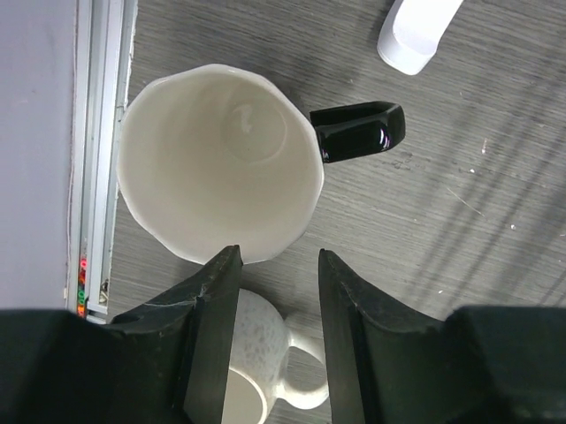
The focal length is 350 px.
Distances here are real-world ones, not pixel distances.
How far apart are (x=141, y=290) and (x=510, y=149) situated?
30.9 cm

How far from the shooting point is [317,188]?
134 millimetres

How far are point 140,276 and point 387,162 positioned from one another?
224 millimetres

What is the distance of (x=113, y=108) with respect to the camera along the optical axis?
26.6cm

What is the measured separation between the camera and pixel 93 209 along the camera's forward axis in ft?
1.051

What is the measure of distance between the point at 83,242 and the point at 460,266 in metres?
0.348

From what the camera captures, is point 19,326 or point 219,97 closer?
point 19,326

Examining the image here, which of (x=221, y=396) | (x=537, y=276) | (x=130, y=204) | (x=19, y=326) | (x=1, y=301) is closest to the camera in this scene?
(x=19, y=326)

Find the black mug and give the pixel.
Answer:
(221, 168)

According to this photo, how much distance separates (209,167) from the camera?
202 millimetres

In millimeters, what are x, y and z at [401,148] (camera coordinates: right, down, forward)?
(80, -44, 236)

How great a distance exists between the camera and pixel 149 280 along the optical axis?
30.0cm

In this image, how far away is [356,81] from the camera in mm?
221

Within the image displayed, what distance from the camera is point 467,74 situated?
0.214 metres

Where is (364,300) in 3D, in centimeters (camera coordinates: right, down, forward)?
(2.1, 2.2, 8.7)

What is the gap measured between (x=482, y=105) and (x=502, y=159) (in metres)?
0.041

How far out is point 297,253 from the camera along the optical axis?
0.905 ft

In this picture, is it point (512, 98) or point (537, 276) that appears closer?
point (512, 98)
